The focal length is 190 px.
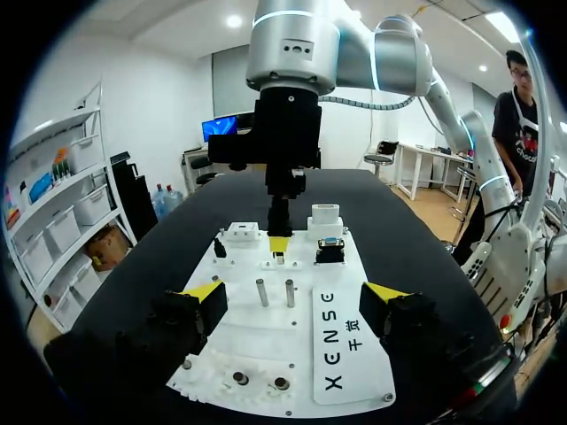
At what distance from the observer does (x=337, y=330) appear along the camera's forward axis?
0.163m

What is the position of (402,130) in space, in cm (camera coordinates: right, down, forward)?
(173.3, -134.8, 233.3)

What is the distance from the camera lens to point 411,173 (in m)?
2.599

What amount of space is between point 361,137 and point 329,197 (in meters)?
2.808

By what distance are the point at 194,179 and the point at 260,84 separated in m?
2.790

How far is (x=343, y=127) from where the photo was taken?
2736mm

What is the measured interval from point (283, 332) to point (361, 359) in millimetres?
83

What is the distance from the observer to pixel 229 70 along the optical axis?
8.141 feet

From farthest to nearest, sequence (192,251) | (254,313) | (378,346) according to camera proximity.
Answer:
(192,251) → (254,313) → (378,346)

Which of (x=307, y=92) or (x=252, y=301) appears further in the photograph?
(x=252, y=301)

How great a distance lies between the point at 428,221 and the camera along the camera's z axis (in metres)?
1.797

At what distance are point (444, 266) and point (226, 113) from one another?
358.7cm

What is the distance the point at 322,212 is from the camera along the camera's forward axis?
0.984ft

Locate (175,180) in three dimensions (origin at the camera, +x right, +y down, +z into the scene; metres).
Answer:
(-1.633, -0.510, 2.224)

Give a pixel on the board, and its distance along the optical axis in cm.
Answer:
(265, 359), 13.6 cm

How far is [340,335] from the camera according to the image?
158 mm

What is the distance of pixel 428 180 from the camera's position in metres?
2.624

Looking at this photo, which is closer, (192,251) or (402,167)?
(192,251)
